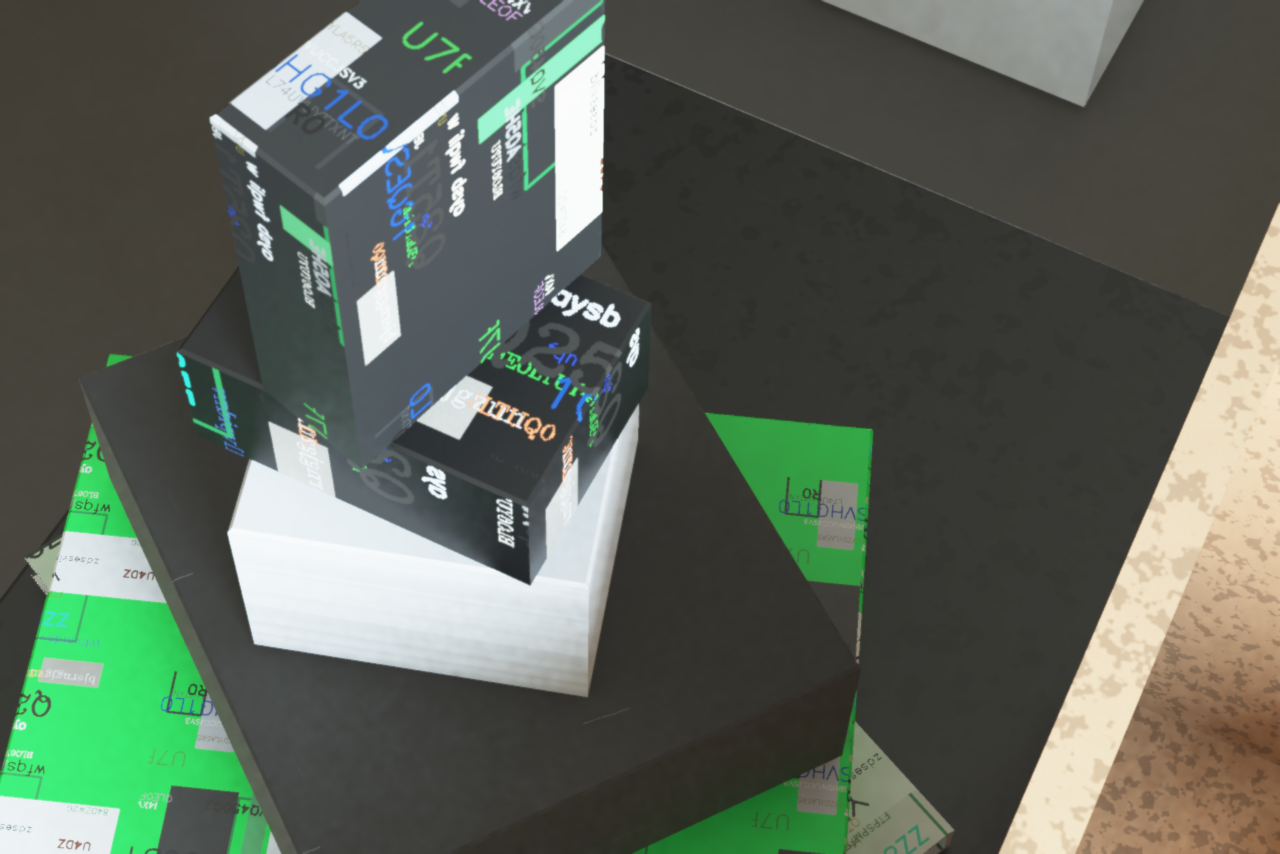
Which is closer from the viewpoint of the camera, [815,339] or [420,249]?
[420,249]

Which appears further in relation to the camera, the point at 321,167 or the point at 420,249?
the point at 420,249

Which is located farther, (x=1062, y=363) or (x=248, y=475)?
(x=1062, y=363)

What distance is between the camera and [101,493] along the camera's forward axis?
2.123 feet

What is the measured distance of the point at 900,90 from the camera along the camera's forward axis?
6.419 feet

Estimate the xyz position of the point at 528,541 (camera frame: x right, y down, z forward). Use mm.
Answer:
(-23, 23, 502)

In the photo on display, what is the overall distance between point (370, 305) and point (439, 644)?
0.122m

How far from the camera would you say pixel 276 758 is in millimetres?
555

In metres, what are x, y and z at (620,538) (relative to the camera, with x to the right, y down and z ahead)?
(-0.005, 0.026, 0.587)

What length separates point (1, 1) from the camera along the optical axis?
1.985 m

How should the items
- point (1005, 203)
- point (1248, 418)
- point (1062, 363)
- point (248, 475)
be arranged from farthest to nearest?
point (1005, 203), point (1062, 363), point (248, 475), point (1248, 418)

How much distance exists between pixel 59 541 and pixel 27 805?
95 mm

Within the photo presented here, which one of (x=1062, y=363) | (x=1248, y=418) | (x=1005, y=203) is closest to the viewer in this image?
(x=1248, y=418)

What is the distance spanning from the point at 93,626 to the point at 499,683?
12.2cm

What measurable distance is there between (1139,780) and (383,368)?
0.897ft

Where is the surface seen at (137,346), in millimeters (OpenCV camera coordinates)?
(-366, -59, 1813)

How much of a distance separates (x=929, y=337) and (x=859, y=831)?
0.163m

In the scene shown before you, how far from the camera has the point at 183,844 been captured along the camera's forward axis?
596 mm

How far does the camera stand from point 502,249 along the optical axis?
483 mm

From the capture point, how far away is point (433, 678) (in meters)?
0.566

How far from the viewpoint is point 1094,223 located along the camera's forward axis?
1.891 metres

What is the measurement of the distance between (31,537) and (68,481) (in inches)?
1.96

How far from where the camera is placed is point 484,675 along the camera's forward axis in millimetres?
563
